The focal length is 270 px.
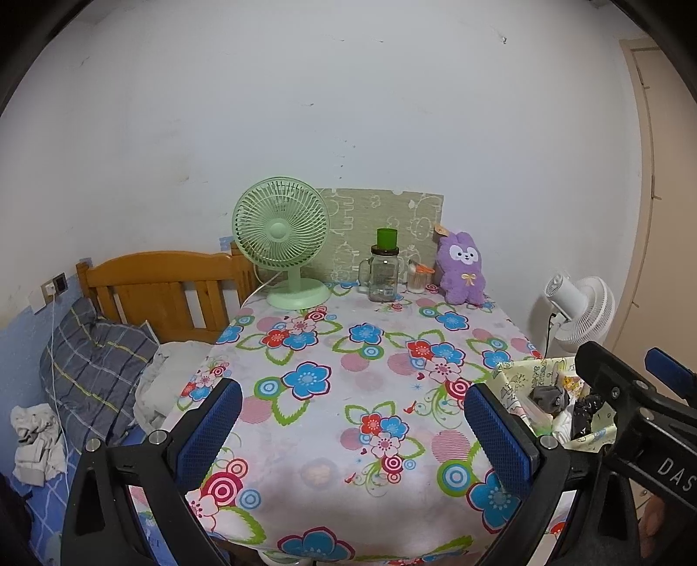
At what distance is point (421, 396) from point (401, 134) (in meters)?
0.669

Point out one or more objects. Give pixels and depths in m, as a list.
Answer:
- small cup [417,281]: 0.750 m
- purple plush bunny [462,274]: 0.683 m
- wooden headboard [161,292]: 0.799 m
- green lid [387,239]: 0.646 m
- floral tablecloth [331,414]: 0.371 m
- green desk fan [283,240]: 0.543 m

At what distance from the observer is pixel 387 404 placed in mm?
390

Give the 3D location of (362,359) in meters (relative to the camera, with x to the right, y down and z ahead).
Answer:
(0.021, 0.102, 0.491)

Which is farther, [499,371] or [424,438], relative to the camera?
[424,438]

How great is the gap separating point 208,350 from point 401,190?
68.7 cm

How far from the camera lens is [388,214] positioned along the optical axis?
2.442 feet

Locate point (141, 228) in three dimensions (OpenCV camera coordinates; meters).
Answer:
(-0.756, -0.274, 0.720)

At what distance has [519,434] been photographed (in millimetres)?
69

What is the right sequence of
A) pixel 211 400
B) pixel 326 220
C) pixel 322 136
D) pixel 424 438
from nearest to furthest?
1. pixel 211 400
2. pixel 424 438
3. pixel 326 220
4. pixel 322 136

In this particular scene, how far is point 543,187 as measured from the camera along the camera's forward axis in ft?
2.223

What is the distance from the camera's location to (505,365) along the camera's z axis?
0.314m

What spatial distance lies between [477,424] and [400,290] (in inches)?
27.33

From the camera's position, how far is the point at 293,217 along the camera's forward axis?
52.7 centimetres

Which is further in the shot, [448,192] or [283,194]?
[448,192]

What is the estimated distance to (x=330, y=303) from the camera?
0.699 metres

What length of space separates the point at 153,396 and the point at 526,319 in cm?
123.5

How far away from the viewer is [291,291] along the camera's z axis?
706 mm
